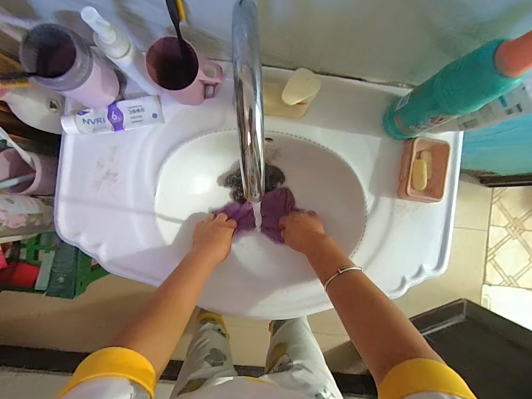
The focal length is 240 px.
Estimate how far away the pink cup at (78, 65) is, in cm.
38.8
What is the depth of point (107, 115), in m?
0.430
